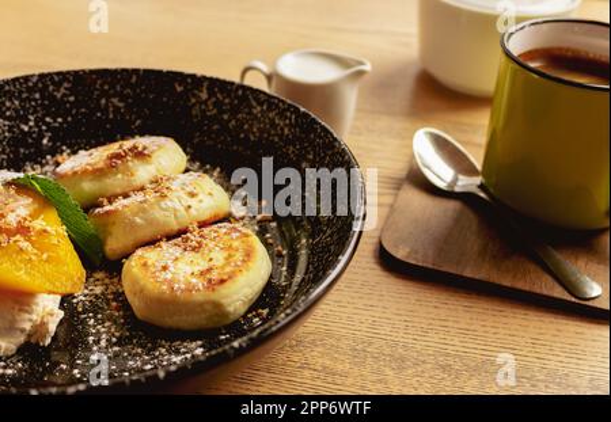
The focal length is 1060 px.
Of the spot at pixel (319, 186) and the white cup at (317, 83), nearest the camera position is the spot at pixel (319, 186).
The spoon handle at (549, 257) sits 0.516 m from the camera.
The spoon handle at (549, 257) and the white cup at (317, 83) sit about 0.171 m from each other.
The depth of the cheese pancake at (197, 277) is 0.452 m.
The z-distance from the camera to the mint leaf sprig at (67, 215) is 0.478 m.
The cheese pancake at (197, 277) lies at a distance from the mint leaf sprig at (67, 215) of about 0.072 m.
